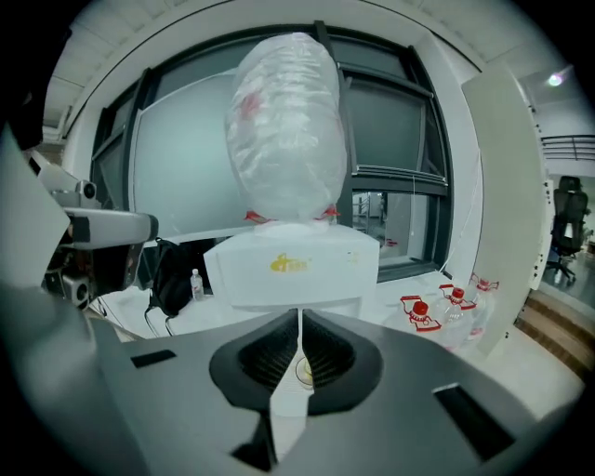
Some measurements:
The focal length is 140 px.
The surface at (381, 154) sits 82.8 centimetres from the camera.
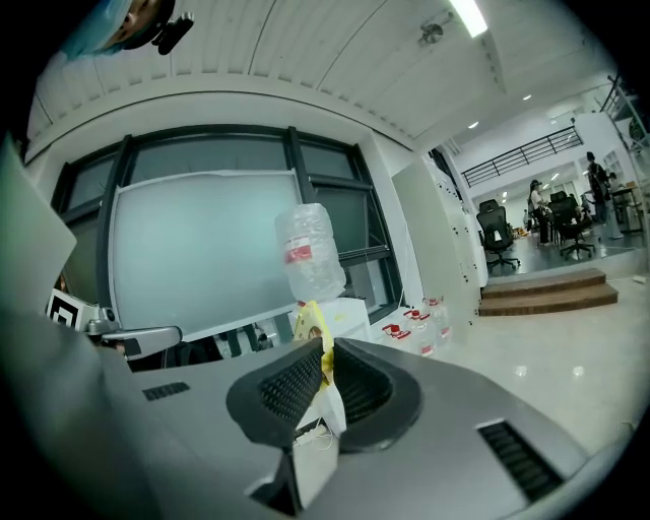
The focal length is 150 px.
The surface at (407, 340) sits 90.2 centimetres from the camera.
